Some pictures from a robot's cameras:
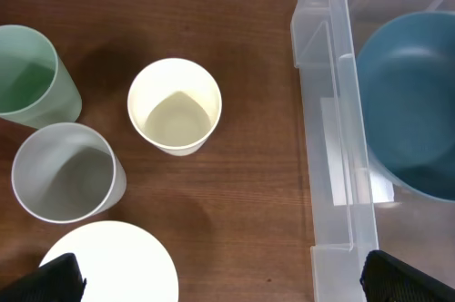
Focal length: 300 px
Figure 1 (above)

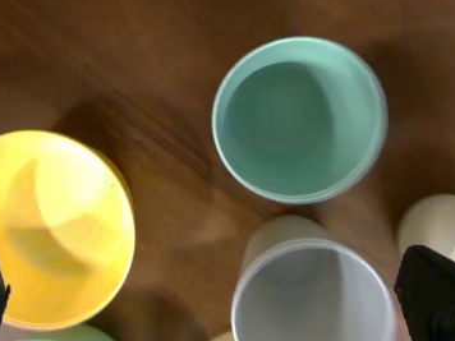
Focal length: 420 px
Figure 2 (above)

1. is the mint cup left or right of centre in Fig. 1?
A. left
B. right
A
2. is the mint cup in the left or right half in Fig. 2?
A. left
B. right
B
